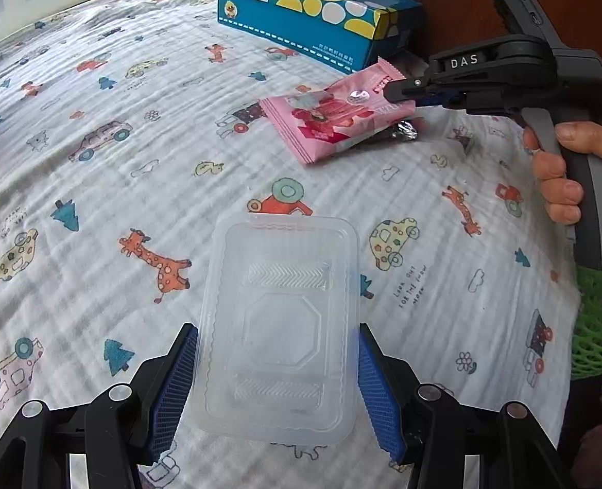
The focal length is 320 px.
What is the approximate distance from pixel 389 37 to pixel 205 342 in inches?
13.70

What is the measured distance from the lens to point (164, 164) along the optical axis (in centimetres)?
19.6

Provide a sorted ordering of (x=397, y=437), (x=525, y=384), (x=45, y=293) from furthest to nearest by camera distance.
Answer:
1. (x=525, y=384)
2. (x=45, y=293)
3. (x=397, y=437)

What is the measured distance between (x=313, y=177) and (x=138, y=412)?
18.0 cm

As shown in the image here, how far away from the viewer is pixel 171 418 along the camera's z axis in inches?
3.02

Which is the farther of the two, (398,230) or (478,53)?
(398,230)

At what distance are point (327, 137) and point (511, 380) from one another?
0.21 m

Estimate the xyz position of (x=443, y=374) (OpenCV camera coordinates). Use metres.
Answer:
(0.083, 0.074, 0.158)

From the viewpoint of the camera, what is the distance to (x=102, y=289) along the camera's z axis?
5.67 inches

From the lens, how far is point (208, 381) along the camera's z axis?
0.12m

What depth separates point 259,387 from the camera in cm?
12.2

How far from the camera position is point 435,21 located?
0.33 m

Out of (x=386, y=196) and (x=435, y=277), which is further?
(x=386, y=196)

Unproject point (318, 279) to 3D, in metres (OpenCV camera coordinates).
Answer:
(0.008, 0.017, 0.149)

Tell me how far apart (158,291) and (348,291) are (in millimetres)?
96

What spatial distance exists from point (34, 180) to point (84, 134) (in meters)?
0.06

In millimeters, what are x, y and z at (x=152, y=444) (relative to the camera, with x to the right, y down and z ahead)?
(-35, 48, 59)

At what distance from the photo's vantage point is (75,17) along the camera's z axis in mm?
301

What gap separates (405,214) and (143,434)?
0.661 ft

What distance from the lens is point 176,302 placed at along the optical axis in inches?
5.96

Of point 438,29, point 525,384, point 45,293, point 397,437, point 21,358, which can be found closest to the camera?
point 397,437

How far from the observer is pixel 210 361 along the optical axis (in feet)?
0.41
